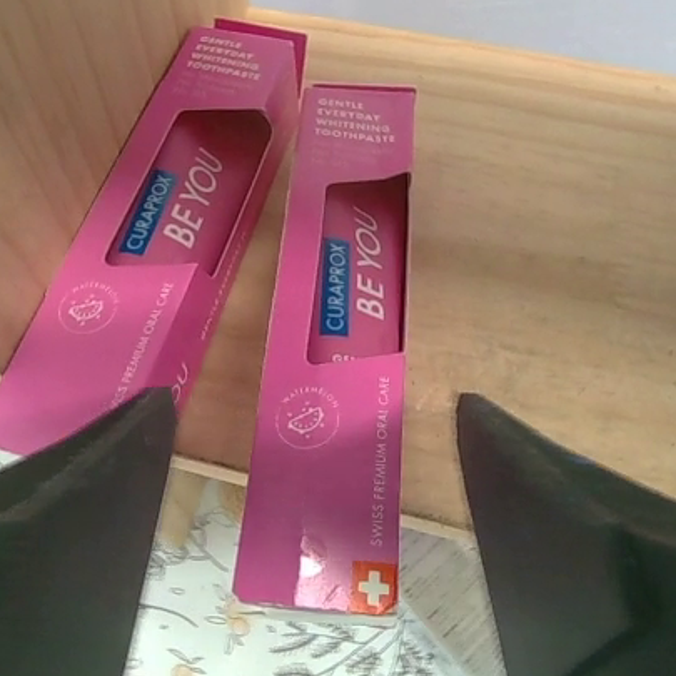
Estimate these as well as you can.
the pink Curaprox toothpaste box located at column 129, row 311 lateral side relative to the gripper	left
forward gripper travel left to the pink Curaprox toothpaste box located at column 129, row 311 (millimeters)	31
